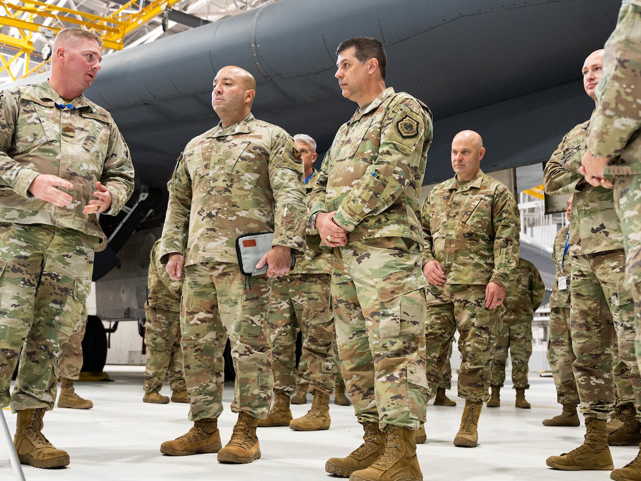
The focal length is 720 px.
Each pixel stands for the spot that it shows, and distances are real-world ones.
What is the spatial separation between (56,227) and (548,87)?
3.32m

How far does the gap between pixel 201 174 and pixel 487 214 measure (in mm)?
1982

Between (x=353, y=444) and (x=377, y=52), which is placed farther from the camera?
(x=353, y=444)

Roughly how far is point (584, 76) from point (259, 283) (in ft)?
5.83

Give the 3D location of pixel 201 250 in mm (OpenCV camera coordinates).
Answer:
(-529, 43, 3196)

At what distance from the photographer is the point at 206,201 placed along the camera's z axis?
3294 millimetres

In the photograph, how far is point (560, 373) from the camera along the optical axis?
4743 millimetres

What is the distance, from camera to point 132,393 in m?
6.92

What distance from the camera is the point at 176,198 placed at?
3493 millimetres

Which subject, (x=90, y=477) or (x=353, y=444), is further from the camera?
(x=353, y=444)

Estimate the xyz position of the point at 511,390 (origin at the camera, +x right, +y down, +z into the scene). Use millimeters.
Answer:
(2482, 1940, 9607)

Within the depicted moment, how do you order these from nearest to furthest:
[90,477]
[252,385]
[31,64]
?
[90,477]
[252,385]
[31,64]

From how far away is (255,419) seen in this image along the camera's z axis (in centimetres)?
312

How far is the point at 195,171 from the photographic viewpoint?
134 inches

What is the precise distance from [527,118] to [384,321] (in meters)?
2.79

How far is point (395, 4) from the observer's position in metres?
4.91

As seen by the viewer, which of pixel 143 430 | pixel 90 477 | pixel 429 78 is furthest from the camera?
pixel 429 78

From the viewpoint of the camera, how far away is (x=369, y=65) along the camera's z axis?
2.91m

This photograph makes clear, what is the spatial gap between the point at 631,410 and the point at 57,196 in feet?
9.51

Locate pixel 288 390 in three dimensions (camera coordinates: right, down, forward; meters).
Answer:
(-0.21, 0.98, 4.78)

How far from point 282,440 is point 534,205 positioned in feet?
57.6

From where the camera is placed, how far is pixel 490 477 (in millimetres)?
2797

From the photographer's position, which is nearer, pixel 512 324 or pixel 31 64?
pixel 512 324
